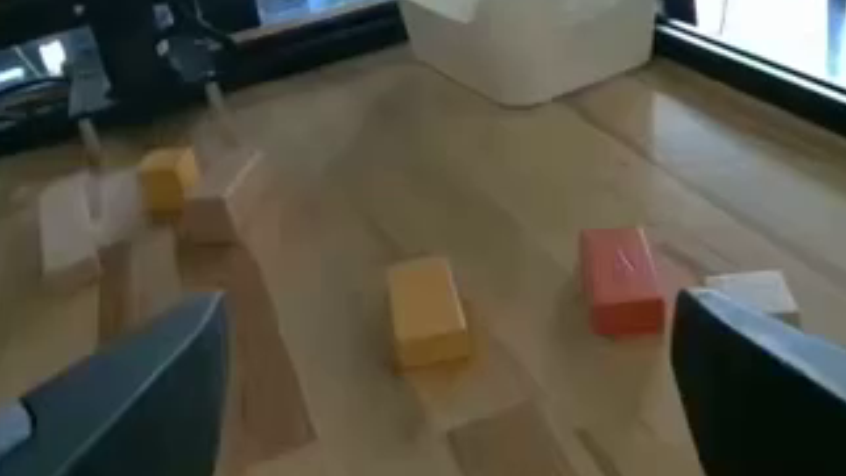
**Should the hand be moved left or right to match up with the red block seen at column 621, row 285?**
right

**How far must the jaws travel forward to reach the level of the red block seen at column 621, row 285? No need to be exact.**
9 inches

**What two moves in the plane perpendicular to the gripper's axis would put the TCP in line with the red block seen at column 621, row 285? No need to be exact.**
right 4 inches and down 4 inches

